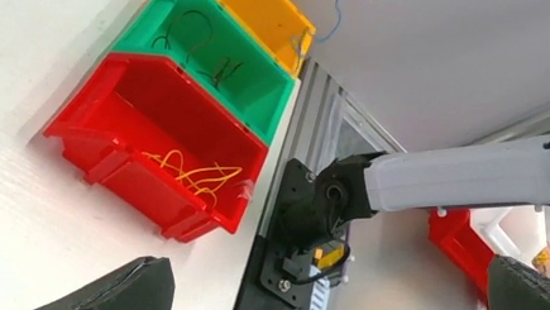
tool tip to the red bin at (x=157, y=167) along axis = 0.242 meters
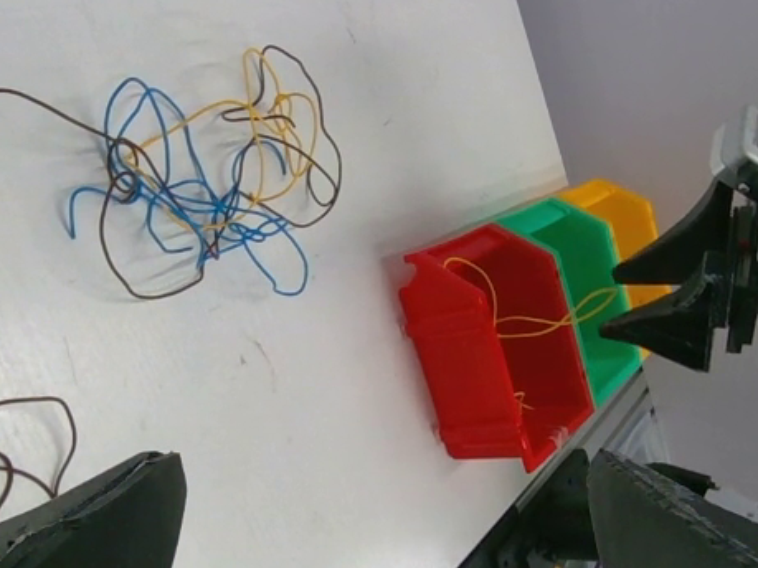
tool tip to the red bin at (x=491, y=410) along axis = 0.244 meters
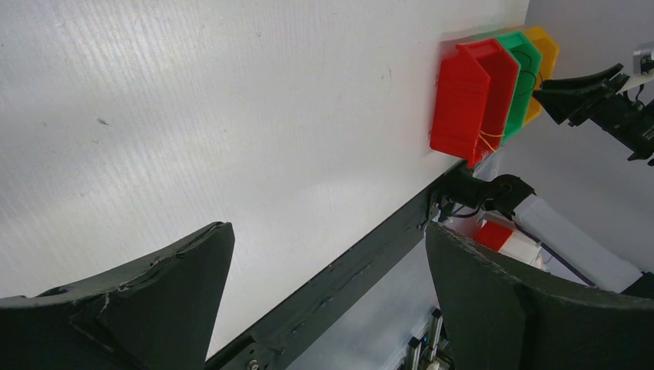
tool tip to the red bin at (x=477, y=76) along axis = 0.348 meters
